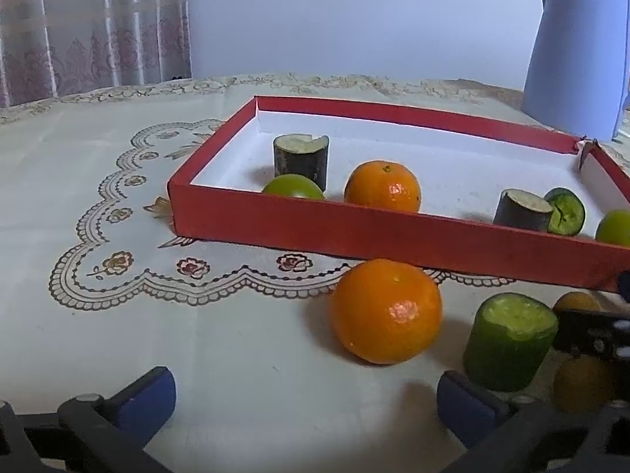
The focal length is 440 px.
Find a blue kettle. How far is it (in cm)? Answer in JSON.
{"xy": [579, 91], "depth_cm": 45.4}
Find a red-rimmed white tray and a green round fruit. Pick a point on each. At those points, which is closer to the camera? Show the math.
Red-rimmed white tray: pixel (462, 159), depth ≈ 34.5 cm
Green round fruit: pixel (294, 185), depth ≈ 22.6 cm
Compare the depths: 22.6 < 34.5
Closer to the camera: green round fruit
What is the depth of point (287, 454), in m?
0.137
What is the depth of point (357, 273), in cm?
16.8
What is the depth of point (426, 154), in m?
0.348
